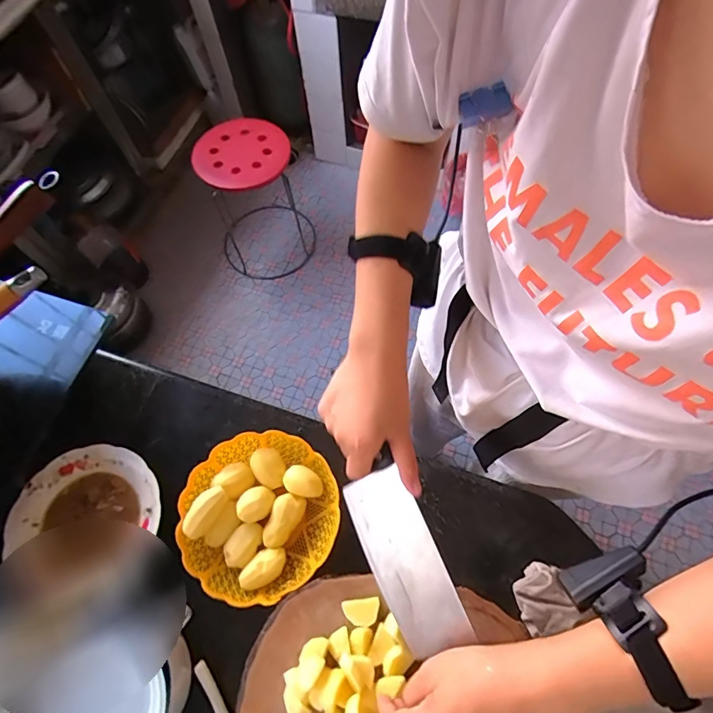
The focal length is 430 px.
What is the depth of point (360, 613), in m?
0.475
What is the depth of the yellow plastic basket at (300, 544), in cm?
56.0
